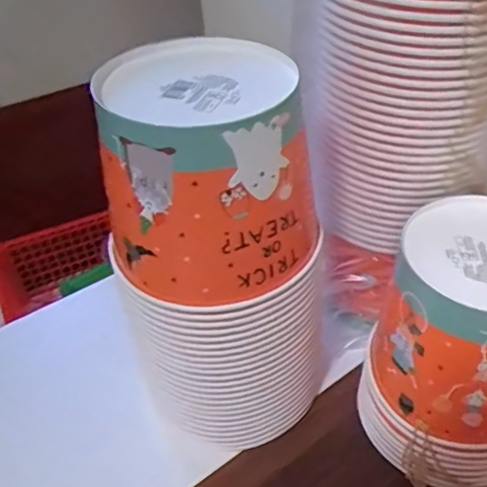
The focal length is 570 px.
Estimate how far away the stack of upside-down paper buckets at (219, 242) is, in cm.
45.1
